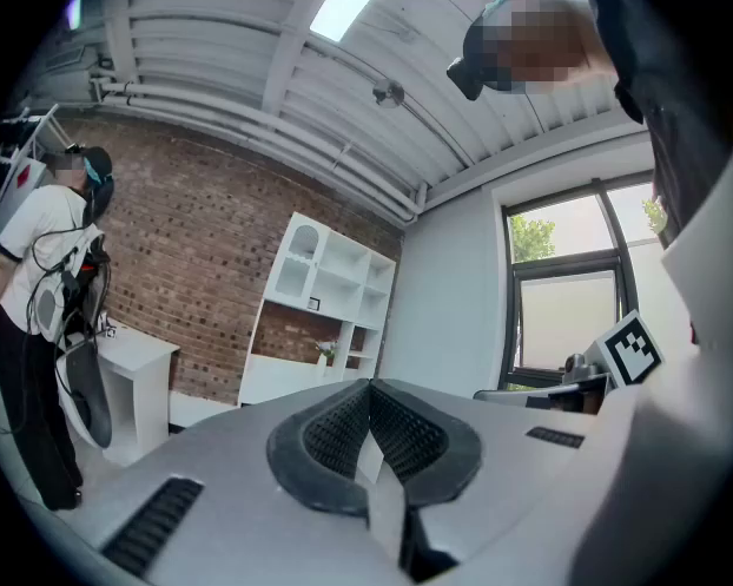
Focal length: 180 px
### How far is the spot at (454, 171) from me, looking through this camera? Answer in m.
1.55 metres

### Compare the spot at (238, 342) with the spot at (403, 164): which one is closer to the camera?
the spot at (238, 342)

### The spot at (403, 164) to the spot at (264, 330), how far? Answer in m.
2.10 metres

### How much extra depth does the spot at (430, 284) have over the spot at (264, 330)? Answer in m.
0.41 metres

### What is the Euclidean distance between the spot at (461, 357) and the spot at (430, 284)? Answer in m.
0.75 metres

